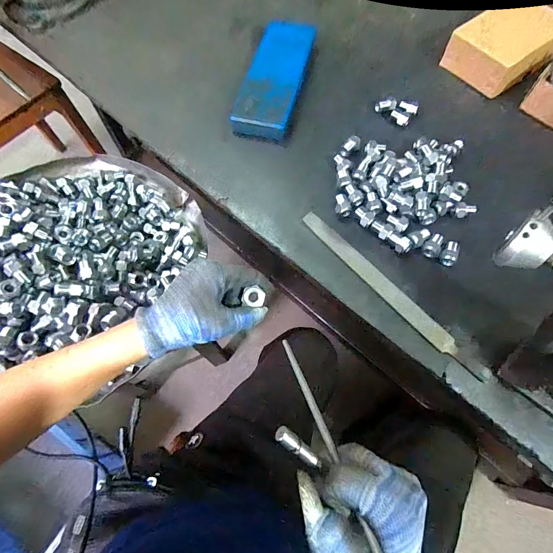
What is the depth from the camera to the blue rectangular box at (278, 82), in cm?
58.9
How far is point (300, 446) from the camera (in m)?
0.240
